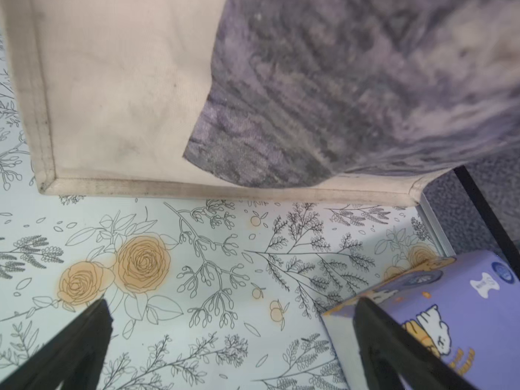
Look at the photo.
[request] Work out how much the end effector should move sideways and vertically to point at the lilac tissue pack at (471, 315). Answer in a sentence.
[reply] To center the lilac tissue pack at (471, 315) on the tool axis, the gripper moves 14.9 cm right and 5.7 cm down.
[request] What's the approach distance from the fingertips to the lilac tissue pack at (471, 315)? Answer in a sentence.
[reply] The gripper's remaining advance to be level with the lilac tissue pack at (471, 315) is 3.9 cm.
